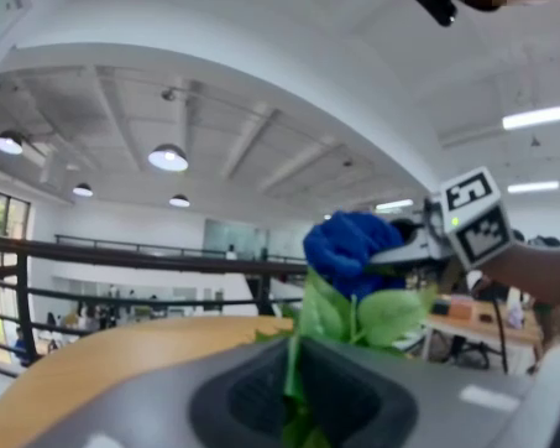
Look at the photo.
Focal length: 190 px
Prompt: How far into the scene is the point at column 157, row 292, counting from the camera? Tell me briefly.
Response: 5.50 metres or so.

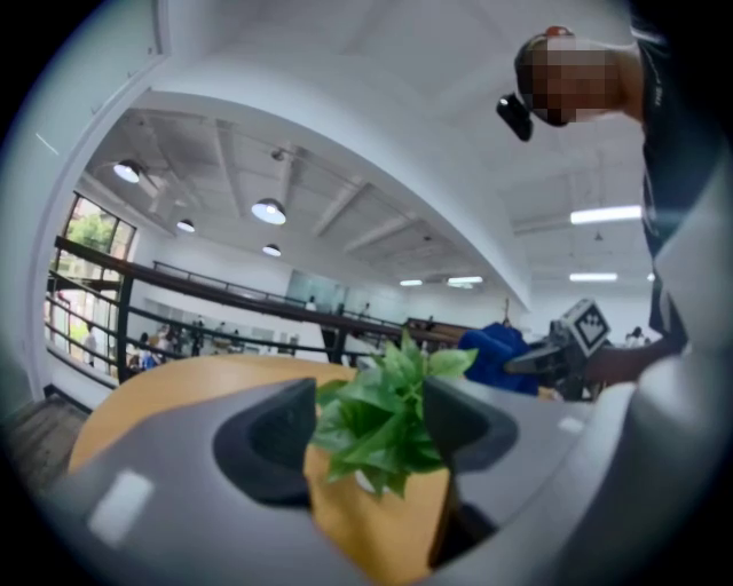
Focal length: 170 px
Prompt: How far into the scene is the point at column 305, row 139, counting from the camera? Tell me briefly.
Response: 0.95 metres or so.

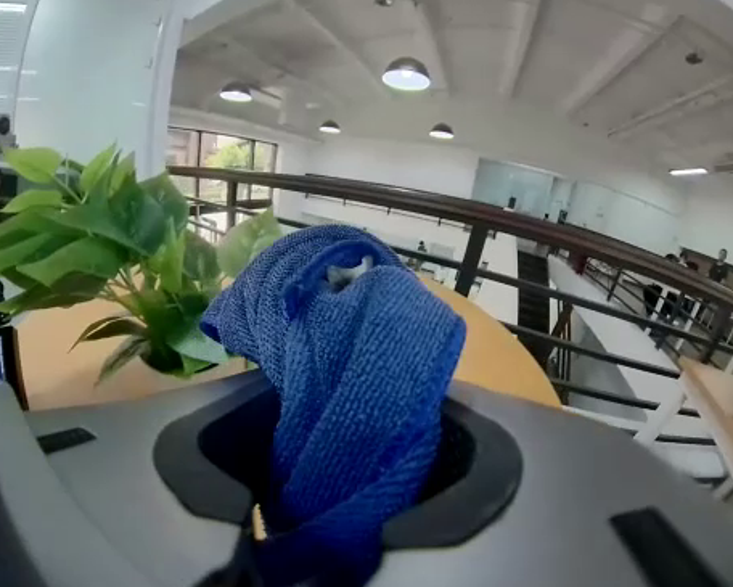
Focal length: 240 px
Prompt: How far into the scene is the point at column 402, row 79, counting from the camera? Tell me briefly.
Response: 1.94 metres or so.

